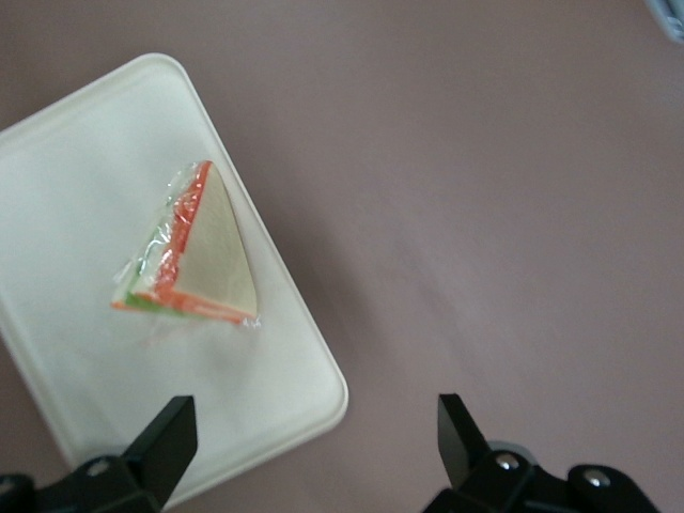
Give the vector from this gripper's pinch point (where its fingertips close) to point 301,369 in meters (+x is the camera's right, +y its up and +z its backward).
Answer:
(-0.031, -0.049, -0.220)

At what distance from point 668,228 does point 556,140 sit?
12.8cm

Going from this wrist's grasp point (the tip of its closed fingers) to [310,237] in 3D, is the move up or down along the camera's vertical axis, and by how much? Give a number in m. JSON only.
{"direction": "up", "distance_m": 0.071}

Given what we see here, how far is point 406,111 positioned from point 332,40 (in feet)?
0.305

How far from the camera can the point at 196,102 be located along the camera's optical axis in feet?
1.223

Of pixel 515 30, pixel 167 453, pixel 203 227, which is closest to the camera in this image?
pixel 167 453

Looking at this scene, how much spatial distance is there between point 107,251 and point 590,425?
0.471 meters

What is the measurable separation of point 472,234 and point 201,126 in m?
0.265

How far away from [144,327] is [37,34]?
0.941 feet

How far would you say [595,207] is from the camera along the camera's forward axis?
0.367 m

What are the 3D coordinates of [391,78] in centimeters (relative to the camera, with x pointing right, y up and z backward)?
(4.0, 16.1, -36.9)

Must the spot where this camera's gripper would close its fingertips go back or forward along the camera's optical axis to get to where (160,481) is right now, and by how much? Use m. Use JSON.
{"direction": "back", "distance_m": 0.041}

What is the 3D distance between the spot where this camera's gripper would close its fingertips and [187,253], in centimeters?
15.7

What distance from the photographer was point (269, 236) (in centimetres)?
37.3

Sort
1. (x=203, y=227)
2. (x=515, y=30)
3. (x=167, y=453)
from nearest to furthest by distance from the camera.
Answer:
(x=167, y=453), (x=203, y=227), (x=515, y=30)

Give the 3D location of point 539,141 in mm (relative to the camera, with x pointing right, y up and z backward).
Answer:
(172, 104, -367)

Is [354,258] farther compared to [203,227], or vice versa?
[354,258]

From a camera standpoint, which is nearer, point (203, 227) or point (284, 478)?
point (203, 227)

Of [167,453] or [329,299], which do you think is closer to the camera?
[167,453]

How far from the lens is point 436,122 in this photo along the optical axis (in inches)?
14.51

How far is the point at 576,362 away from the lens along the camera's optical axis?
37.1 cm

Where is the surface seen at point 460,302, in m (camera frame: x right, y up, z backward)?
(0.102, -0.041, -0.372)

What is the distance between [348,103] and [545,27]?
18.8cm

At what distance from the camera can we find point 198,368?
37.8 cm

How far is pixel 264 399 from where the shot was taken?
377 mm

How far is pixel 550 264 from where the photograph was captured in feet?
1.212

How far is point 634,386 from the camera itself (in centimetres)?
37.0
